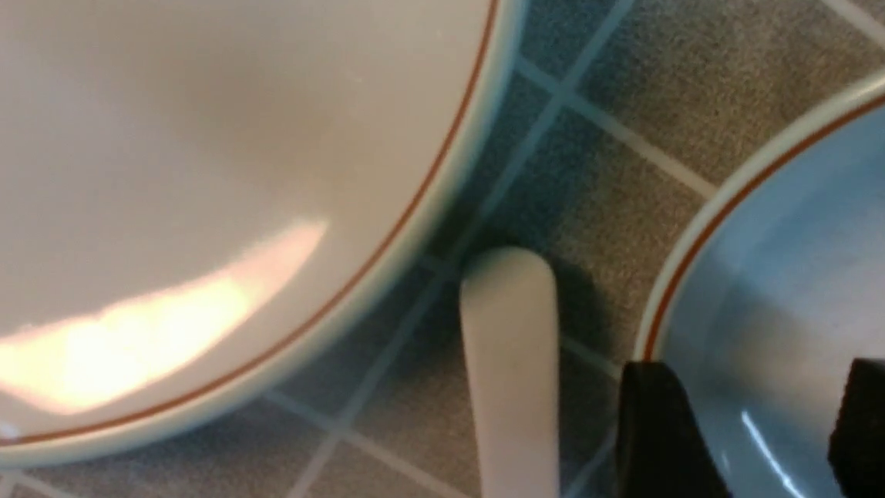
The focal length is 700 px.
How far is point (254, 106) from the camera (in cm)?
11.3
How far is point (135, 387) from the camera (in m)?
0.12
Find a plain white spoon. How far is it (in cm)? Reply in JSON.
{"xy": [509, 306], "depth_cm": 12.2}
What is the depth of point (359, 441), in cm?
14.0
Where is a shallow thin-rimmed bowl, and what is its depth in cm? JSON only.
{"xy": [823, 273], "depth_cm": 13.2}
